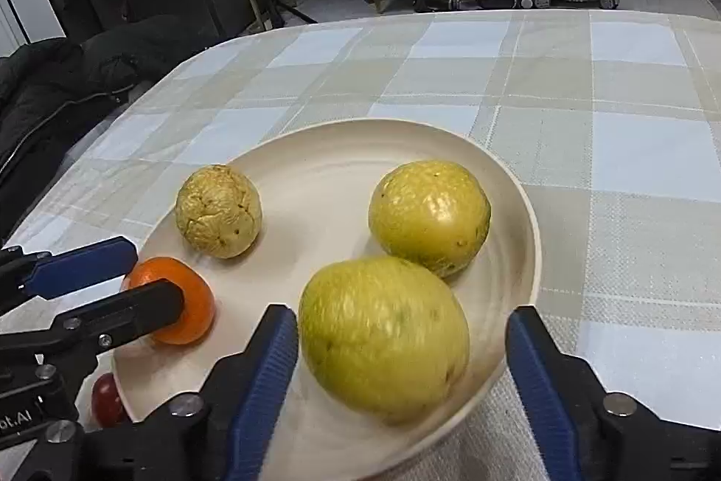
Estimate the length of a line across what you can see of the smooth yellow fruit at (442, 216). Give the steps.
Actual size ≈ 4.5 cm
Edges: (375, 187), (487, 237)
Apparent size = √((487 - 375)² + (237 - 187)²) = 123 px
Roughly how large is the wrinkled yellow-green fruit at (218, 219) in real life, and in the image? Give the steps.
Actual size ≈ 4.5 cm
Edges: (218, 164), (218, 259)
Apparent size = 259 - 164 = 95 px
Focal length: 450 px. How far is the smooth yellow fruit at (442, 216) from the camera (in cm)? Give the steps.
Distance = focal length × actual size / apparent size = 450 × 4.5 / 123 = 16.5 cm
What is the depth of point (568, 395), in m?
0.07
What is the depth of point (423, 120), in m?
0.27
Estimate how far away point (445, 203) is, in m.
0.16
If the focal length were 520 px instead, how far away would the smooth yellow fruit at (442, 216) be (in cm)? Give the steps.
Distance = focal length × actual size / apparent size = 520 × 4.5 / 123 = 19.0 cm
